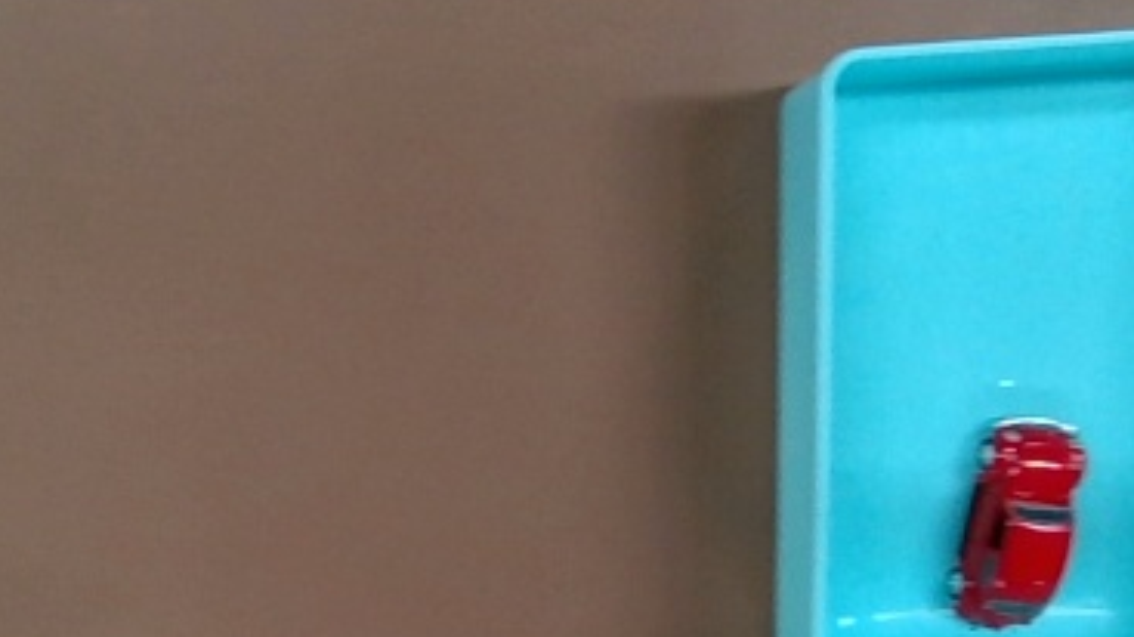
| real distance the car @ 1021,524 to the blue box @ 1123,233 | 5.8 in |
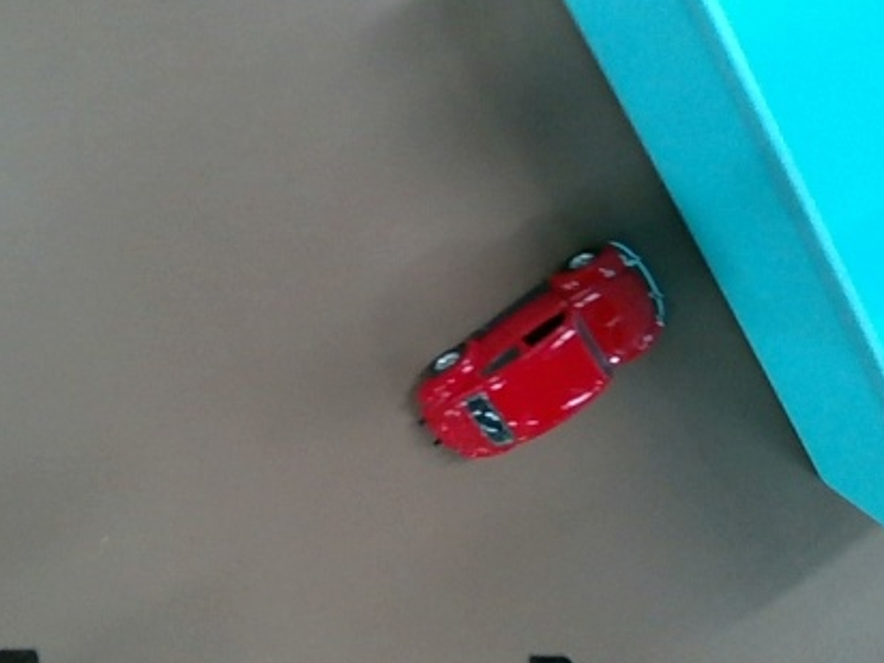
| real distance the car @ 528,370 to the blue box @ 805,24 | 7.2 in |
